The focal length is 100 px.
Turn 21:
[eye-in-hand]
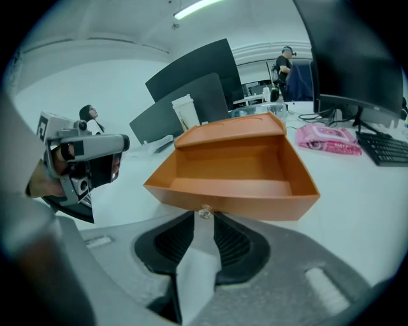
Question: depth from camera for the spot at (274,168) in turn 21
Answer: 16.6 centimetres

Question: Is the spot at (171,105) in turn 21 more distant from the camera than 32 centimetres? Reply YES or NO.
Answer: YES

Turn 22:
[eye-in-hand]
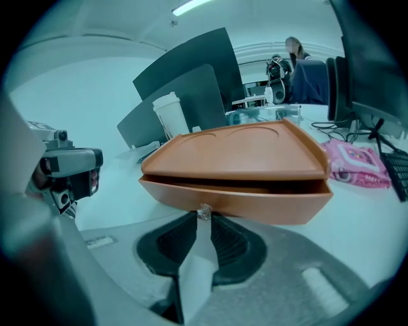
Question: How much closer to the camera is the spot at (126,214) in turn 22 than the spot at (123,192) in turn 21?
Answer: 11.2 centimetres

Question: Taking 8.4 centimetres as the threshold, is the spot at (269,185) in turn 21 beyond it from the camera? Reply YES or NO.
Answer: YES

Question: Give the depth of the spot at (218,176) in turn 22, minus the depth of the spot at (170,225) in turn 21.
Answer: 3.0 centimetres

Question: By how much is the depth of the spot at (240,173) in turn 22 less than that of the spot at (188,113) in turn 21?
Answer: 27.1 centimetres

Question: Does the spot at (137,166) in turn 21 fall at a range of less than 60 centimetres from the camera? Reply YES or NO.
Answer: YES

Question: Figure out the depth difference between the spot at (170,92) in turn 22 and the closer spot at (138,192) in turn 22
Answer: 7.8 centimetres

